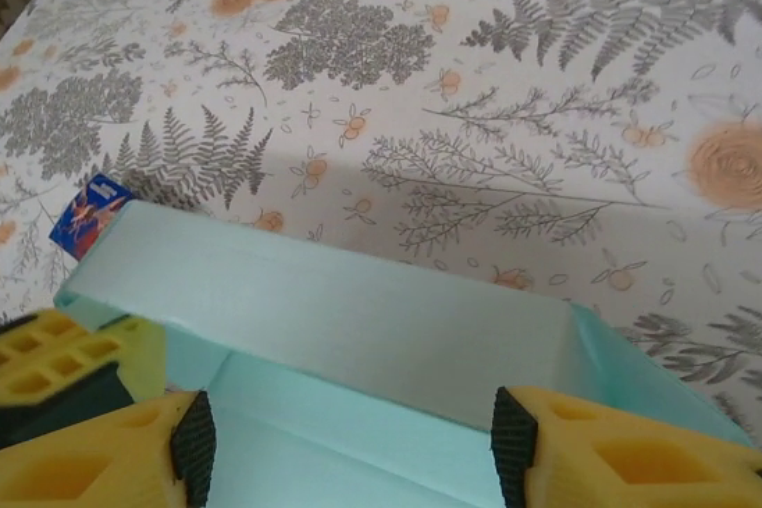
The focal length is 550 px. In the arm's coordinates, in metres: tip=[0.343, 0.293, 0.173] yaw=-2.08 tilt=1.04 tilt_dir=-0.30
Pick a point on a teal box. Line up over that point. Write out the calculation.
Teal box: pixel (351, 368)
Where the gripper would land: (483, 490)
Gap right in the picture ≈ -0.012 m
Gap up in the picture ≈ 0.018 m
Picture right, in the arm's axes = (cos(yaw), sin(yaw)) = (cos(-2.08), sin(-2.08)) = (-0.487, -0.873)
Picture up, in the arm's axes = (-sin(yaw), cos(yaw)) = (0.873, -0.487)
Move = gap right × picture right + gap up × picture up = -0.012 × (-0.487, -0.873) + 0.018 × (0.873, -0.487) = (0.022, 0.002) m
Goal = tip + move = (0.343, 0.293) + (0.022, 0.002) = (0.365, 0.295) m
Distance to move = √(0.022² + 0.002²) = 0.022 m
Lined up before the move (within 0.02 m)? 0.022 ≥ 0.02, so no
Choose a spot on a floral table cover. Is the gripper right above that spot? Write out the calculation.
Floral table cover: pixel (512, 81)
Where the gripper would land: (483, 490)
Gap right in the picture ≈ 0.047 m
Gap up in the picture ≈ 0.205 m
Picture right, in the arm's axes = (cos(yaw), sin(yaw)) = (cos(-2.08), sin(-2.08)) = (-0.487, -0.873)
Picture up, in the arm's axes = (-sin(yaw), cos(yaw)) = (0.873, -0.487)
Move = gap right × picture right + gap up × picture up = 0.047 × (-0.487, -0.873) + 0.205 × (0.873, -0.487) = (0.156, -0.141) m
Goal = tip + move = (0.343, 0.293) + (0.156, -0.141) = (0.499, 0.152) m
Distance to move = √(0.156² + (-0.141)²) = 0.210 m
Lined up (within 0.02 m)? 0.210 ≥ 0.02, so no
